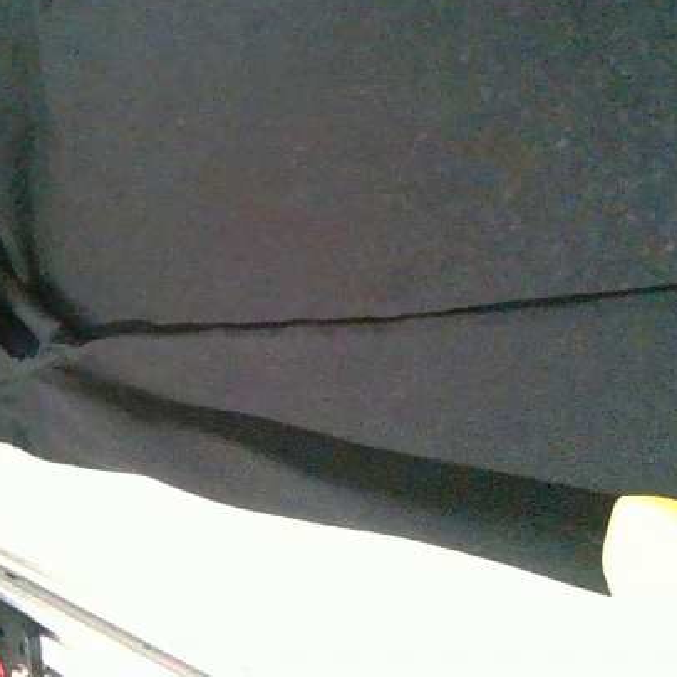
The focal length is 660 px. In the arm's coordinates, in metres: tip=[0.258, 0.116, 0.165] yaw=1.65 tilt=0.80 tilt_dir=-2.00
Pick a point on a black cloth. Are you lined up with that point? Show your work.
Black cloth: pixel (374, 200)
Going straight down, the gripper lands at: (604, 360)
Offset right in the picture ≈ -0.086 m
Offset up in the picture ≈ 0.052 m
Picture right, in the arm's axes = (cos(yaw), sin(yaw)) = (cos(1.65), sin(1.65)) = (-0.079, 0.997)
Picture up, in the arm's axes = (-sin(yaw), cos(yaw)) = (-0.997, -0.079)
Move = offset right · picture right + offset up · picture up = -0.086 · (-0.079, 0.997) + 0.052 · (-0.997, -0.079) = (-0.045, -0.090) m
New position = tip + move = (0.258, 0.116) + (-0.045, -0.090) = (0.213, 0.026) m
Distance to move = √((-0.045)² + (-0.090)²) = 0.101 m
Lined up (within 0.02 m)? 0.101 ≥ 0.02, so no
